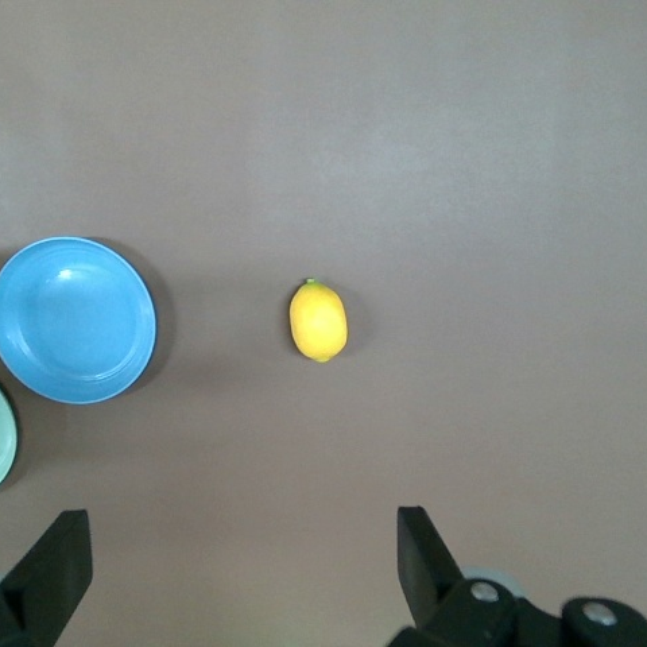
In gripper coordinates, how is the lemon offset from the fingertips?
0.054m right, 0.031m up and 0.387m forward in the hand's frame.
